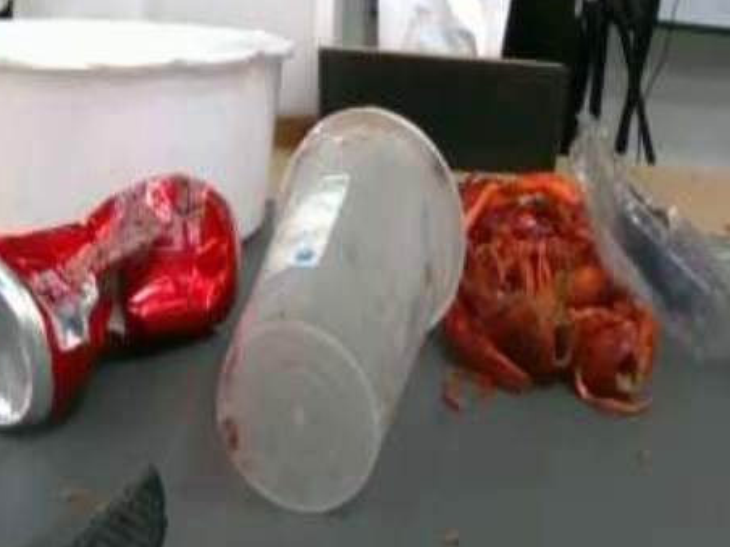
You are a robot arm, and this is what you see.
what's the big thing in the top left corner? a white plastic tub
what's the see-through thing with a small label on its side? It's an empty clear plastic cup.
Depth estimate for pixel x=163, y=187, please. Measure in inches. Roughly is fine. about 15 in
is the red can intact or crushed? crushed, lying on its side
